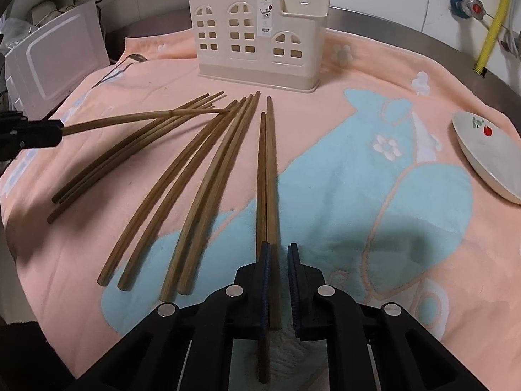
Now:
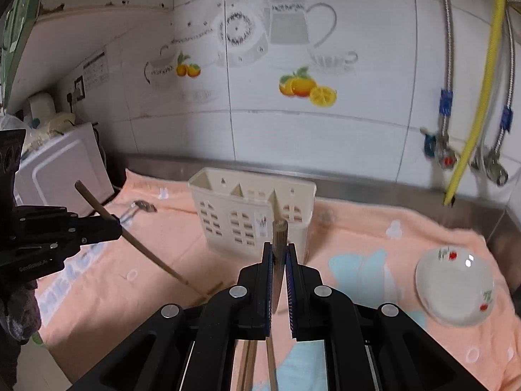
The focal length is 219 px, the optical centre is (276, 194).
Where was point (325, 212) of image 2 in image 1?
[341, 48]
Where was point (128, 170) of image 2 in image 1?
[127, 38]
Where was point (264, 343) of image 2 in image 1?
[250, 153]
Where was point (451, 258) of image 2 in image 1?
[487, 133]
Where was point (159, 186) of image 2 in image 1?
[158, 43]
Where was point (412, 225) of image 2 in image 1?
[441, 82]
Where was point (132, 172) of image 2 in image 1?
[131, 38]
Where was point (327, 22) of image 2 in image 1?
out of view
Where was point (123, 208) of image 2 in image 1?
[116, 67]
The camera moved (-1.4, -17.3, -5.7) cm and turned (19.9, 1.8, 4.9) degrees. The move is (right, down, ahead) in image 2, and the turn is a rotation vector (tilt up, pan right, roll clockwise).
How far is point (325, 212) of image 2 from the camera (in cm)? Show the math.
Match in image 1: (341, 48)
Lens distortion: too large to triangulate
Depth by eye ≈ 42.2 cm
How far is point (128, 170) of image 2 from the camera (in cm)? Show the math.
Match in image 1: (127, 38)
Lens distortion: too large to triangulate
Depth by eye ≈ 54.2 cm
